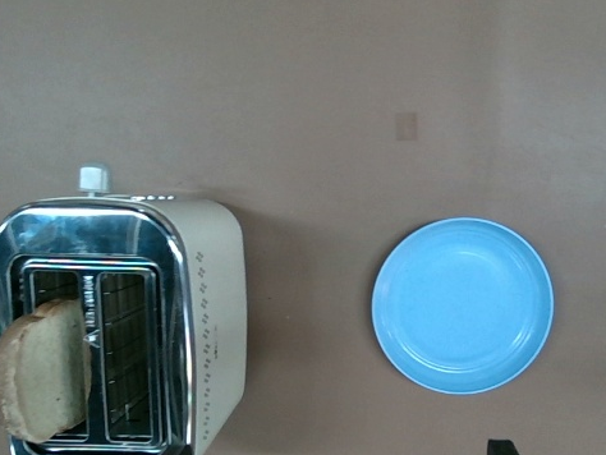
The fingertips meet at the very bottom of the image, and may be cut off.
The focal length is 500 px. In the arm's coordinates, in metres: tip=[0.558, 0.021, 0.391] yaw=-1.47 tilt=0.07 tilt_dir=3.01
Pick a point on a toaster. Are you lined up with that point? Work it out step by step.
Toaster: at (205, 326)
Where the gripper would land: (371, 265)
Gap right in the picture ≈ -0.136 m
Gap up in the picture ≈ -0.025 m
Picture right, in the arm's axes = (cos(yaw), sin(yaw)) = (cos(-1.47), sin(-1.47)) = (0.101, -0.995)
Picture up, in the arm's axes = (-sin(yaw), cos(yaw)) = (0.995, 0.101)
Move = gap right × picture right + gap up × picture up = -0.136 × (0.101, -0.995) + (-0.025) × (0.995, 0.101) = (-0.039, 0.133) m
New position = tip + move = (0.558, 0.021) + (-0.039, 0.133) = (0.519, 0.154) m
Distance to move = √((-0.039)² + 0.133²) = 0.139 m
Lined up (within 0.02 m)? 0.139 ≥ 0.02, so no
